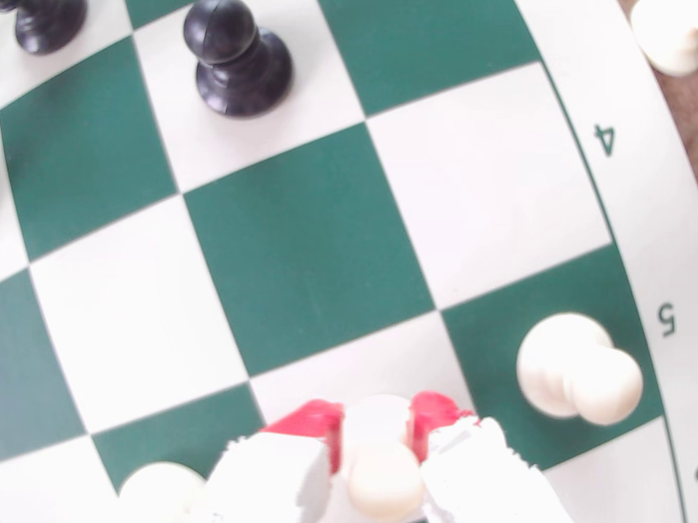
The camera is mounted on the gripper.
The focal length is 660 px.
what is distance of the spot at [60, 253] to the camera
A. 32 cm
B. 19 cm
C. 12 cm
D. 52 cm
Answer:
C. 12 cm
Estimate depth: the spot at [27, 364].
A. 8 cm
B. 12 cm
Answer:
B. 12 cm
How much distance separates the camera from the spot at [147, 237]?
A. 6 cm
B. 1 cm
C. 12 cm
D. 3 cm
Answer:
C. 12 cm
how far is the spot at [219, 306] from the spot at [380, 153] in real life
A. 2 cm
B. 4 cm
C. 17 cm
D. 8 cm
Answer:
B. 4 cm
How far back from the lens is the spot at [219, 306]?
A. 21 cm
B. 7 cm
C. 37 cm
D. 12 cm
Answer:
D. 12 cm
